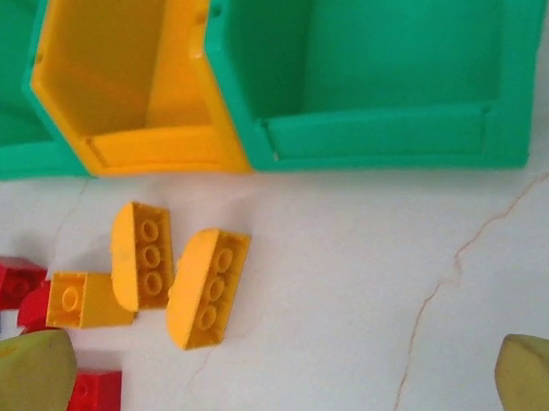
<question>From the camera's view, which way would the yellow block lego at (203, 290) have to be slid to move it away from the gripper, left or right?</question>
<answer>Left</answer>
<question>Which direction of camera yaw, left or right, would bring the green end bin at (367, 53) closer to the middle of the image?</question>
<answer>Right</answer>
